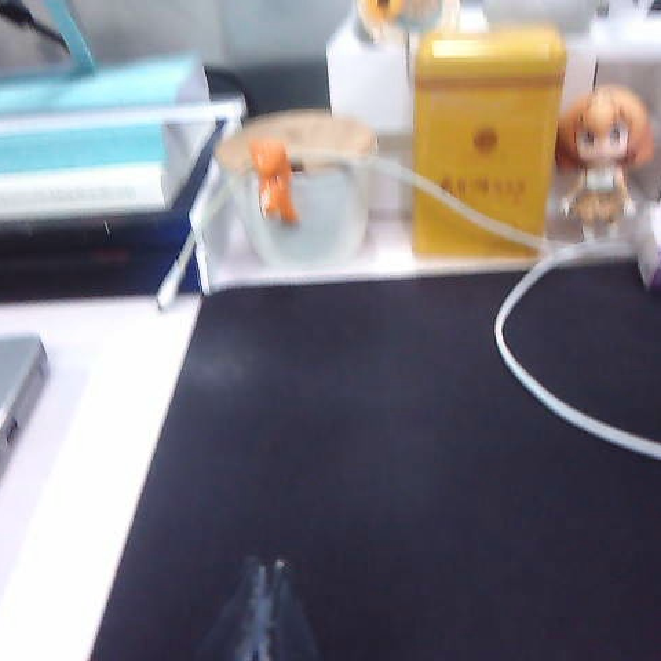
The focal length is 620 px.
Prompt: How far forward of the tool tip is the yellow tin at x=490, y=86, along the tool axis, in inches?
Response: 12 inches in the pointing direction.

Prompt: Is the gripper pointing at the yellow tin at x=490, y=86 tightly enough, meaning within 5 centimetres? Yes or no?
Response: No

